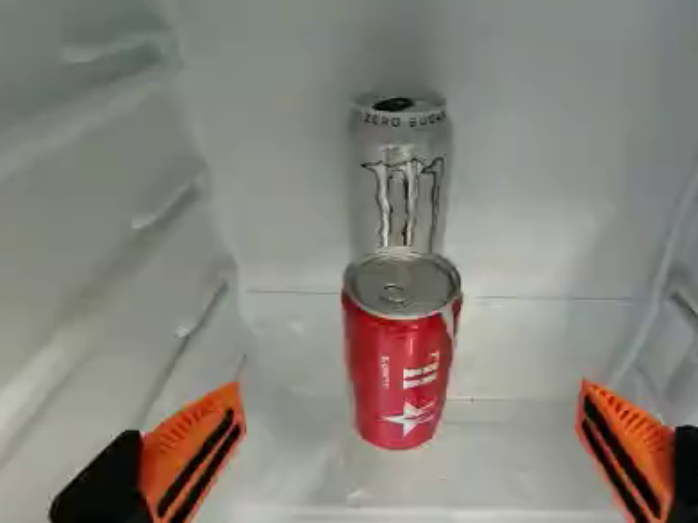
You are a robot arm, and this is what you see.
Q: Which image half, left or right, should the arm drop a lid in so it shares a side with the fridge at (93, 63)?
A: Left.
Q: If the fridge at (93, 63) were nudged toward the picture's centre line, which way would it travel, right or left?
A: Right.
